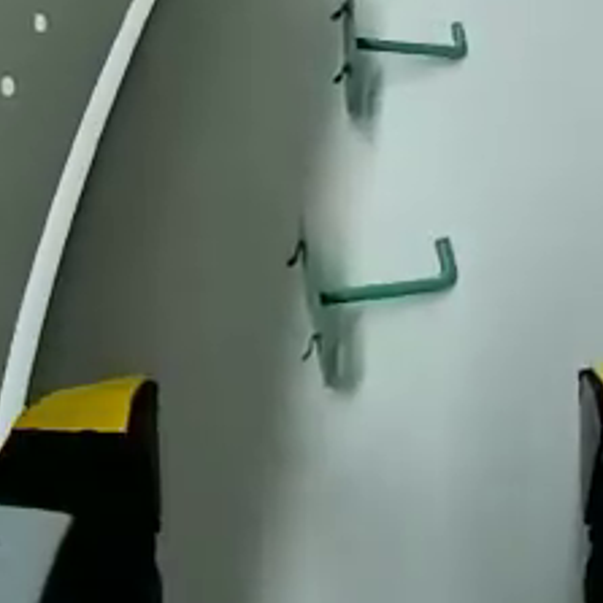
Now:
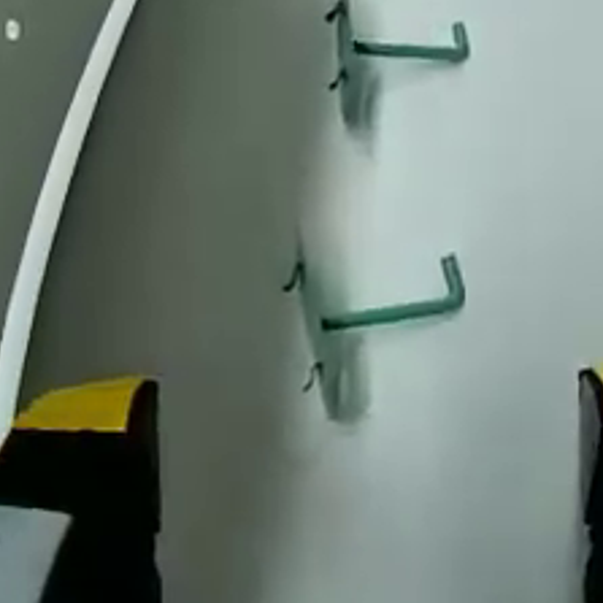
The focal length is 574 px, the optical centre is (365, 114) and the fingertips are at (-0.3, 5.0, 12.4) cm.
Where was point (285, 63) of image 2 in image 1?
[292, 60]
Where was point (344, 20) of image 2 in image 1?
[349, 18]
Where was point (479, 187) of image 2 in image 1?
[475, 178]
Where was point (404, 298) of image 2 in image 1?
[399, 276]
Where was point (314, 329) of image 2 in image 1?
[314, 303]
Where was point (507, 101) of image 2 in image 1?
[505, 97]
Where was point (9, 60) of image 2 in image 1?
[36, 51]
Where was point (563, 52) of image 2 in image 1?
[559, 51]
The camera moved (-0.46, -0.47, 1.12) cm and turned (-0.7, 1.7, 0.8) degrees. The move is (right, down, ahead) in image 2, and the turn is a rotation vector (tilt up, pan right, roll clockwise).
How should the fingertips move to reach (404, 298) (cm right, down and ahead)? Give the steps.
Match in image 1: (399, 276)
Lens distortion: too large to triangulate
Depth by eye ≈ 14.6 cm
Right of the camera ≈ 1.0 cm
Down from the camera ≈ 4.9 cm
From the fingertips = (right, down, depth) - fingertips = (1.0, 4.9, 14.6) - (-0.3, 5.0, 12.4) = (1.3, -0.1, 2.2) cm
Is that point where the fingertips would close? no
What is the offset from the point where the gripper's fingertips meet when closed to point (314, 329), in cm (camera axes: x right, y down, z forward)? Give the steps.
Match in image 1: (314, 303)
Lens distortion: too large to triangulate
Depth by eye ≈ 14.3 cm
Right of the camera ≈ -1.3 cm
Down from the camera ≈ 5.7 cm
From the fingertips = (right, down, depth) - fingertips = (-1.3, 5.7, 14.3) - (-0.3, 5.0, 12.4) = (-1.0, 0.7, 1.9) cm
Is that point where the fingertips would close? no
